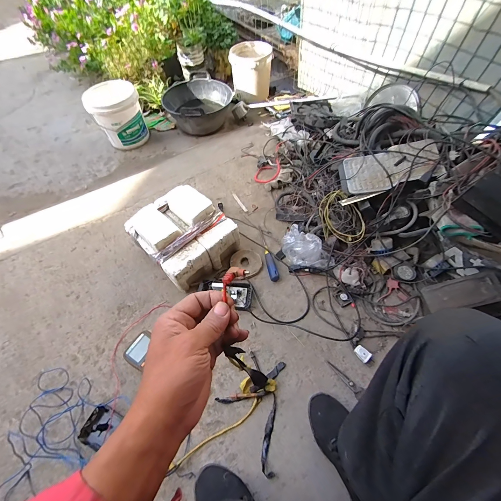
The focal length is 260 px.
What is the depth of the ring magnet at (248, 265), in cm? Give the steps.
Endpoints: (232, 254), (259, 272)
True span ≈ 11.0 cm
Apparent span = sqrt((259 - 232)^2 + (272 - 254)^2) = 32 px
Distance from the camera = focal length * true span / apparent span = 260 * 11.0 / 32 = 89.4 cm
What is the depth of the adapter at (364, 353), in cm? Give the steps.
Endpoints: (356, 346), (370, 361)
True span ≈ 5.6 cm
Apparent span = sqrt((370 - 356)^2 + (361 - 346)^2) = 21 px
Distance from the camera = focal length * true span / apparent span = 260 * 5.6 / 21 = 69.3 cm
